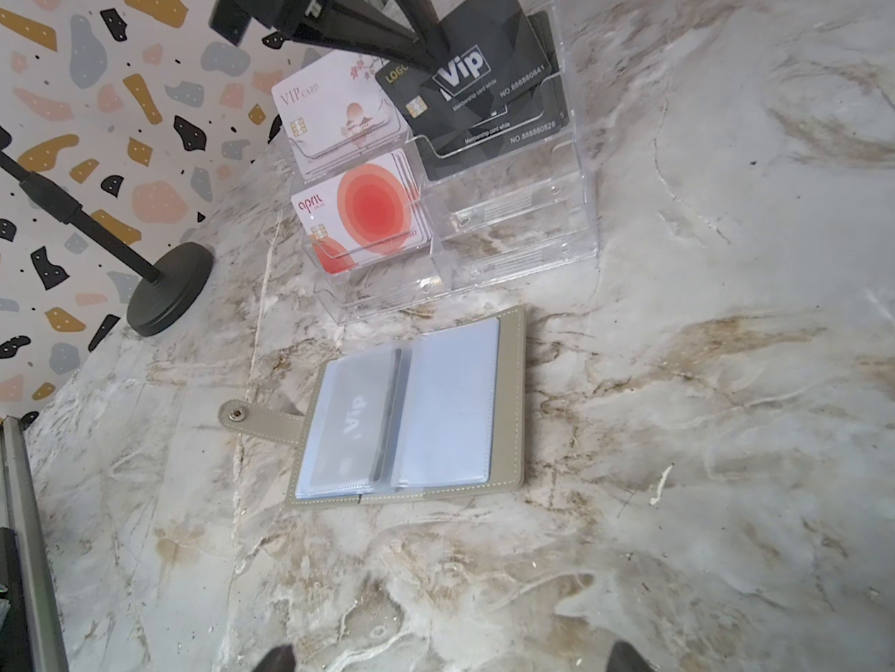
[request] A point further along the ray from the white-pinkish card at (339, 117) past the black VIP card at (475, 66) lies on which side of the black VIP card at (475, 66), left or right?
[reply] right
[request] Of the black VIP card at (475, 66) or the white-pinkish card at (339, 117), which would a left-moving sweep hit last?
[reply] the white-pinkish card
